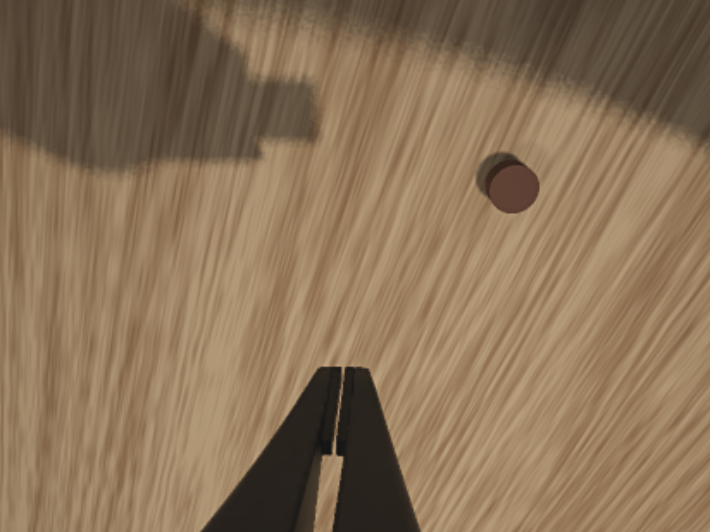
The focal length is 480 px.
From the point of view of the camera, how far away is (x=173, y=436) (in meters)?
0.286

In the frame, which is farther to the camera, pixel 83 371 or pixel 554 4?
pixel 83 371

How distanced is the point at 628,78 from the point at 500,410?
0.174m

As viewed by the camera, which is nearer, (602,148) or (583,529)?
(602,148)

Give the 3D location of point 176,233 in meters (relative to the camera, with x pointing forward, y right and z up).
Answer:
(0.234, -0.085, 0.016)

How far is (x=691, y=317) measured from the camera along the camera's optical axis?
0.759 ft

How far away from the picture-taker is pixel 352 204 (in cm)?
22.2

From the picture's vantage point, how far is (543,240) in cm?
22.2

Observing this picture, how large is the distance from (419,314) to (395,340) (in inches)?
0.78

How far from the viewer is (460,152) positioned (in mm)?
209

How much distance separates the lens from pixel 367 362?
255 millimetres

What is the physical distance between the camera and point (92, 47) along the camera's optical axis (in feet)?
0.672

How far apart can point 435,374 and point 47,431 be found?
23.3 centimetres

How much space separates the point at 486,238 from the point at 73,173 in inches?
7.59

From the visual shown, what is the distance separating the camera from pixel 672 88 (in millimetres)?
193

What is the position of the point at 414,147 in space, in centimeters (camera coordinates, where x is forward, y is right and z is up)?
(21.0, 2.6, 5.2)
